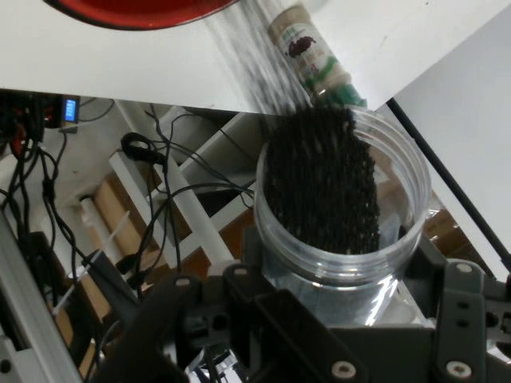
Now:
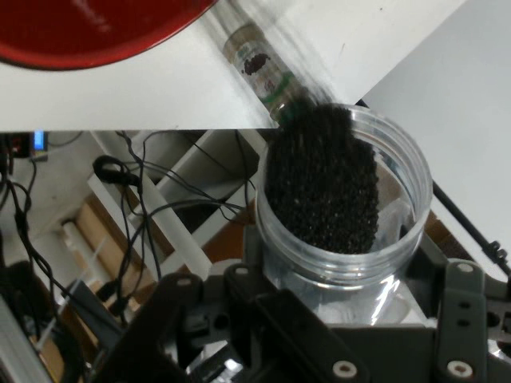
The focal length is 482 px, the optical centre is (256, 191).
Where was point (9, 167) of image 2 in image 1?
[40, 136]
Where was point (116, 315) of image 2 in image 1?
[134, 289]
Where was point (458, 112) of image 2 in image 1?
[491, 117]
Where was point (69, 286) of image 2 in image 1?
[91, 255]
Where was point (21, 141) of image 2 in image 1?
[53, 111]
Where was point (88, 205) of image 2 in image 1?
[107, 183]
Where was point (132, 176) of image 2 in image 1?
[158, 155]
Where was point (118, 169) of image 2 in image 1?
[145, 147]
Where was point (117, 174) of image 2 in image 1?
[144, 151]
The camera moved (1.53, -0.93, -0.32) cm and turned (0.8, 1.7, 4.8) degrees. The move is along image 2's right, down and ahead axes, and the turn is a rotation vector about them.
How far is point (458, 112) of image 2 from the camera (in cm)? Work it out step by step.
Same point in image 1: (491, 117)
Lens distortion: small
With the camera's turn undone = (491, 117) rotated by (-0.8, -1.7, -4.8) degrees = (466, 106)
Disparity in x = 466 - 458 = 8 px, too small to triangulate
Depth ~ 94.4 cm
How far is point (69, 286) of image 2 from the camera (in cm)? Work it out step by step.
Same point in image 1: (91, 255)
Lens distortion: small
With the camera's turn undone = (91, 255) rotated by (-0.8, -1.7, -4.8) degrees = (81, 277)
Disparity in x = 81 - 69 = 12 px
Pixels from centre = 81 - 256 = -175 px
Depth = (focal length * move right - pixels from centre * move ahead) / disparity = (482 * 1.53 - (-175) * (-0.32)) / 12 = (737.46 - 56) / 12 = 681.46 / 12 = 56.8 cm
